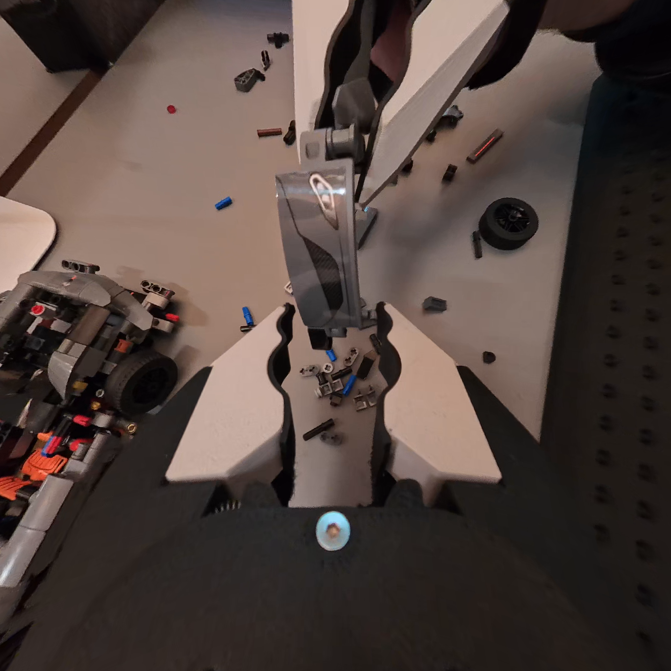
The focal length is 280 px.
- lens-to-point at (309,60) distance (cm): 9.2
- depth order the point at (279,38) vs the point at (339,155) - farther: point at (279,38)
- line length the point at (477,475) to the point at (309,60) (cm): 13.1
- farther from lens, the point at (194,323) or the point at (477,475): point at (194,323)
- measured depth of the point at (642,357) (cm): 19.1
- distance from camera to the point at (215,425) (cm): 7.3
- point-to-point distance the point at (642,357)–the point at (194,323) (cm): 32.5
